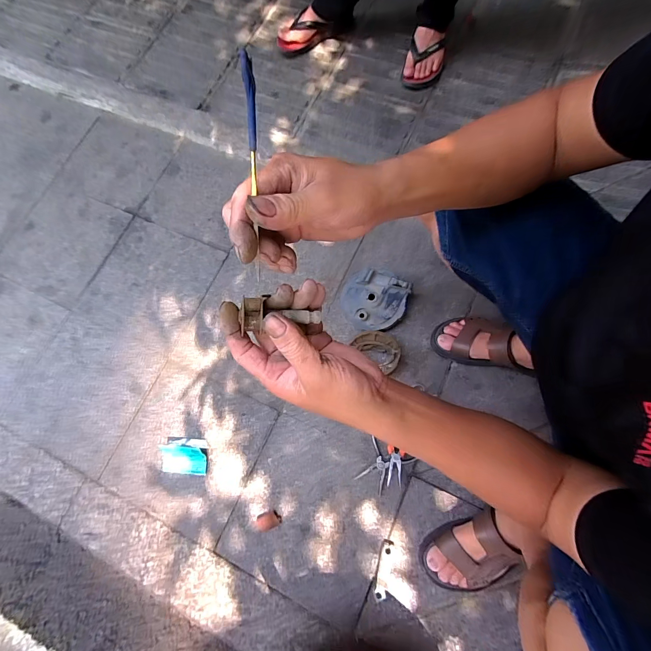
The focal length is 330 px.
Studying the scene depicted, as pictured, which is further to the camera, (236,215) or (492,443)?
(492,443)

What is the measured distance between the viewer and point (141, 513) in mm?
691

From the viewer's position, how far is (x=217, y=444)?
722mm

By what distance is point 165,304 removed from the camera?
822mm

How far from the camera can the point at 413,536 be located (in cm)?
63.8

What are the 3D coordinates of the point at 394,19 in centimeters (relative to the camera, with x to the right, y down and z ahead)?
(21.1, -93.3, 101.4)

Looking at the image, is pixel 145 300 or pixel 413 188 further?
pixel 145 300

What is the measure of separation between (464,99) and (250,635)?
133.4cm

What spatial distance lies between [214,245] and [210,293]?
13.5 centimetres

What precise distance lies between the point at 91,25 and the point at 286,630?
1725mm

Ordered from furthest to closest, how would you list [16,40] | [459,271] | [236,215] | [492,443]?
[16,40], [459,271], [492,443], [236,215]

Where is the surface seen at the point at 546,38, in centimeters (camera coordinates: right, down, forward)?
(62.8, -81.8, 94.6)

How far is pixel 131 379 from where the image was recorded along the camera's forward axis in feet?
2.551

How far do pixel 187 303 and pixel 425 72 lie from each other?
0.890m

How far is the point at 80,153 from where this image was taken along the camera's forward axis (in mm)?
970

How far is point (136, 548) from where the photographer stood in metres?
0.670

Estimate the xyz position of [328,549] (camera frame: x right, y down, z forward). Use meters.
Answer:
(0.006, 0.433, 0.643)

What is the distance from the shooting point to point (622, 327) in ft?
0.828

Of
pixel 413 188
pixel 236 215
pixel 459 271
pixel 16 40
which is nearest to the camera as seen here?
pixel 236 215

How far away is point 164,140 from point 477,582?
125.8 centimetres

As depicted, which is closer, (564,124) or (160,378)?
(564,124)

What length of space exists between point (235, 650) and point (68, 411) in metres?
0.600

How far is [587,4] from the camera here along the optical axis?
0.971m
